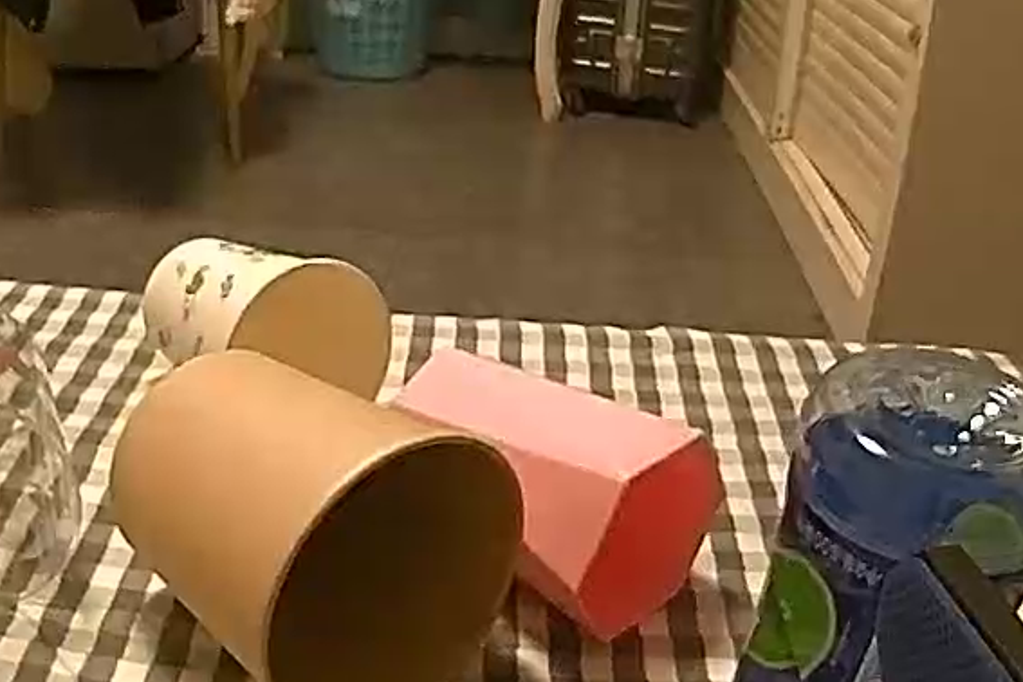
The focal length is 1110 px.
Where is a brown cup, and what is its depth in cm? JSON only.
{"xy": [305, 479], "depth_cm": 25.5}
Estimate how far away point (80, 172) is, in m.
2.086
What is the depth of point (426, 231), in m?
1.897
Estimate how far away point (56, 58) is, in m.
2.524
